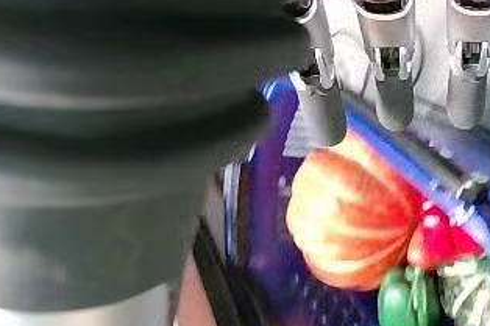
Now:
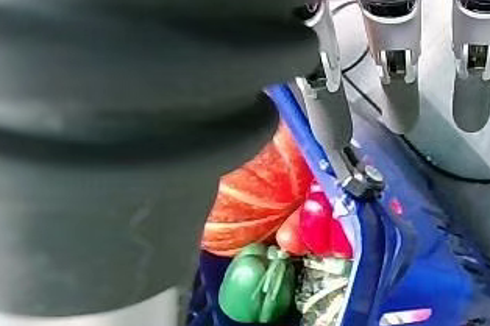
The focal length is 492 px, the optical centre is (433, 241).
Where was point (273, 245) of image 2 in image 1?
[408, 266]
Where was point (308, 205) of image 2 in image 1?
[426, 221]
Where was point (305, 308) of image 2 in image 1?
[453, 311]
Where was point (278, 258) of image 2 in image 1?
[416, 275]
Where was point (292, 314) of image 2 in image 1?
[444, 320]
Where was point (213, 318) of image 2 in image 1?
out of view
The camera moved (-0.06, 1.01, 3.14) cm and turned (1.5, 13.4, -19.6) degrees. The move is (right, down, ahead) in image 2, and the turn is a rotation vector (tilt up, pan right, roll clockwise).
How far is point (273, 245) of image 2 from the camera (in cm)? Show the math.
Match in image 1: (408, 266)
Lens distortion: small
Corrected for the turn = (408, 266) rotated by (-1.5, -13.4, 19.6) degrees = (282, 250)
Parallax in x = 282 - 273 = 9 px, too small to triangulate
Depth ≈ 52.6 cm
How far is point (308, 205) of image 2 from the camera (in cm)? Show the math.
Match in image 1: (426, 221)
Lens distortion: small
Corrected for the turn = (426, 221) rotated by (-1.5, -13.4, 19.6) degrees = (316, 212)
Parallax in x = 316 - 308 = 8 px, too small to triangulate
Depth ≈ 47.1 cm
